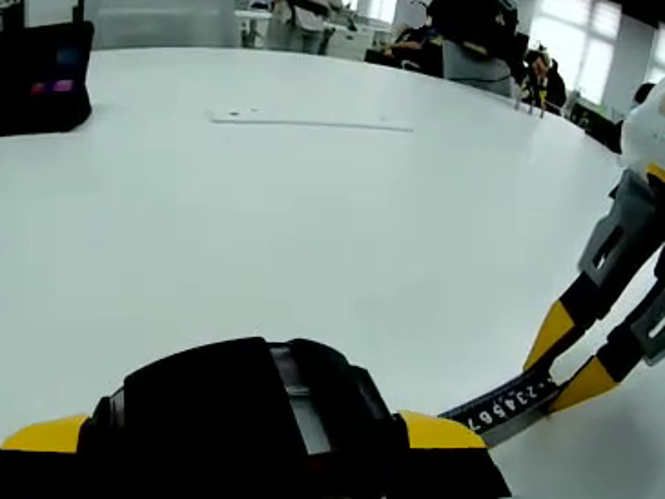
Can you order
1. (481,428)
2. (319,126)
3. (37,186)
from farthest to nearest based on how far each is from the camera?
(319,126)
(37,186)
(481,428)

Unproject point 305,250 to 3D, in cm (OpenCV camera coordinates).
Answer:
(-1.9, 0.1, 26.6)

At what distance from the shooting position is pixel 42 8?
9.179 ft

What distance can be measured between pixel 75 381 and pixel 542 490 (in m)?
0.239

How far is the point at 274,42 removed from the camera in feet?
8.551

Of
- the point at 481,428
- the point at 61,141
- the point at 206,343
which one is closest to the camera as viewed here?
the point at 481,428

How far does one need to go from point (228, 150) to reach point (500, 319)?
295mm

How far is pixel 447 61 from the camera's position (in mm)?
1346

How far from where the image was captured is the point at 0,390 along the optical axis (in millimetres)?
119

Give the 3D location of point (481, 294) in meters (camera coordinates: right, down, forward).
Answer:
(0.114, 0.033, 0.275)

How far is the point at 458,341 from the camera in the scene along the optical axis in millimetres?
229

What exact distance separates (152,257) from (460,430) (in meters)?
0.199

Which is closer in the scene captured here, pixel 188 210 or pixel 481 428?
pixel 481 428

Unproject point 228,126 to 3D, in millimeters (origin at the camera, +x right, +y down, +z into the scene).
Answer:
(-120, -147, 431)

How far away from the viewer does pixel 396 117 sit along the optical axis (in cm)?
62.6

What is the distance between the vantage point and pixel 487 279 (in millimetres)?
292

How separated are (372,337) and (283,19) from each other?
9.353 ft

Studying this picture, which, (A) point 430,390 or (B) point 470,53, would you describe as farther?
(B) point 470,53

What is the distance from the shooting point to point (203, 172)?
324 mm

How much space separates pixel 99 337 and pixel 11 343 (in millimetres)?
49

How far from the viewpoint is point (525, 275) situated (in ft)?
1.022

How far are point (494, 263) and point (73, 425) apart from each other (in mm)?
317

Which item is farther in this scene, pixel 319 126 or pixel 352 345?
pixel 319 126
